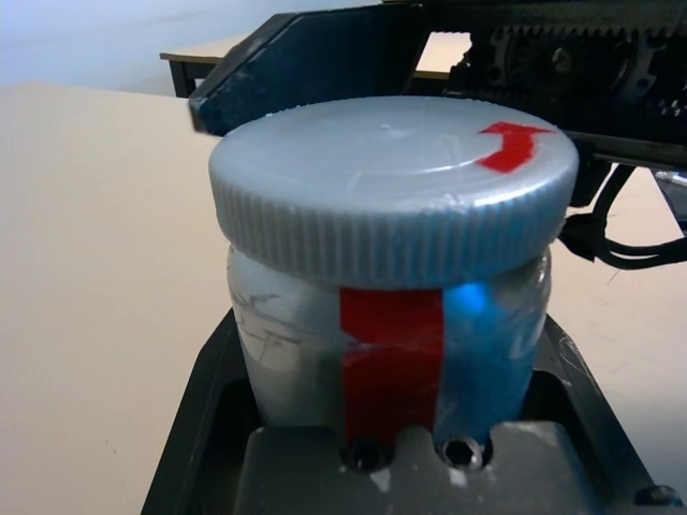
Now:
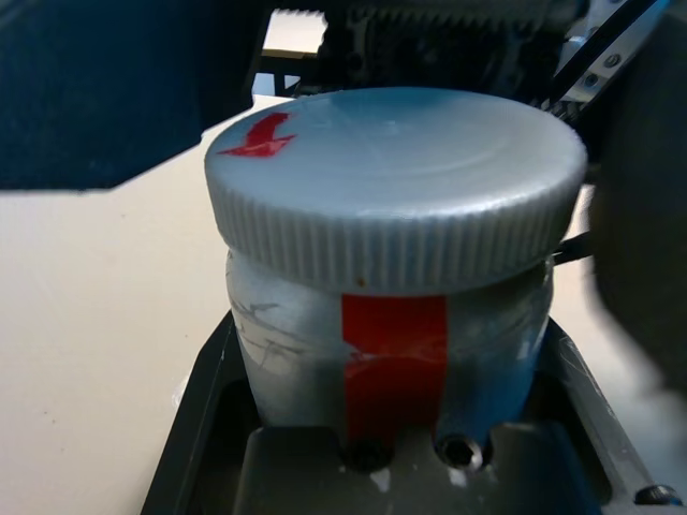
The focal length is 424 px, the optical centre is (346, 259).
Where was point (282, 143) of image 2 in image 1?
moved
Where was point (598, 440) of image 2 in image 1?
on the gripper
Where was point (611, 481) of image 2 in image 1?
on the gripper
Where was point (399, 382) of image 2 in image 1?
moved
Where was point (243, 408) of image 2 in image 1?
on the gripper
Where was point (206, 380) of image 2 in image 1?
on the gripper
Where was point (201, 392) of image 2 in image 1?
on the gripper
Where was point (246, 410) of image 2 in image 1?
on the gripper
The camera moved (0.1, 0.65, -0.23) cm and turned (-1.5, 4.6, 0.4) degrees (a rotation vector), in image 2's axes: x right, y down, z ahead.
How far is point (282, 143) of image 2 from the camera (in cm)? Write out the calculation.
Same point in image 1: it moved, so can't triangulate
Depth by eye ≈ 6.9 cm
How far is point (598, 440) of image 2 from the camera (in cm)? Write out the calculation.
Same point in image 1: it moves with the camera, so can't triangulate
Depth by eye ≈ 6.9 cm
